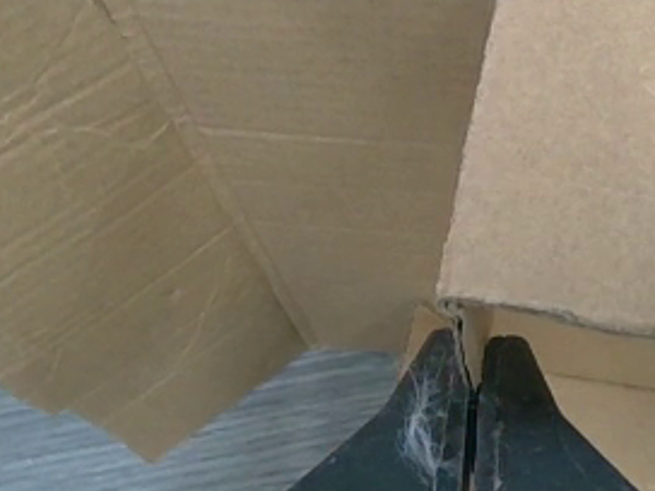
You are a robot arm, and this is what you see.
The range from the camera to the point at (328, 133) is 18.4 centimetres.
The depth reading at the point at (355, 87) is 17.0 centimetres.
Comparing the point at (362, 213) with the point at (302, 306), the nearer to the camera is the point at (362, 213).
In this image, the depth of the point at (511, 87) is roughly 11.2 centimetres.
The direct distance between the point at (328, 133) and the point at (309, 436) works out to 13.3 centimetres.
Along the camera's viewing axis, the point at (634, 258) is 9.7 centimetres out.
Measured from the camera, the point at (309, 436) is 29.1 centimetres away.
